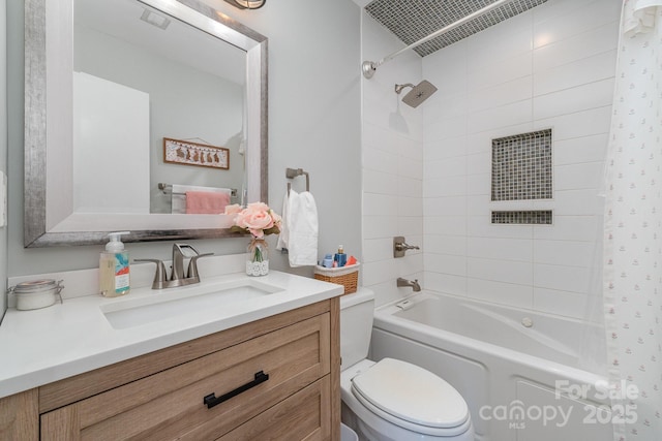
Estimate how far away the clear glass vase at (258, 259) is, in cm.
114.7
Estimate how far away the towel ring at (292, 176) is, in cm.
141.5
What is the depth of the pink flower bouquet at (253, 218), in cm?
112.8
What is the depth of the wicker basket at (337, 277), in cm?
146.5
